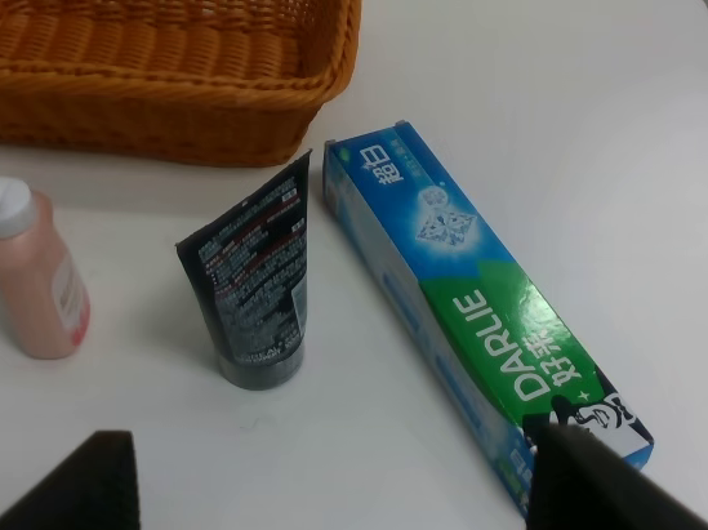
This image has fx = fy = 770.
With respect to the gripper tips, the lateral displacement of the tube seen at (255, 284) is 3cm to the left.
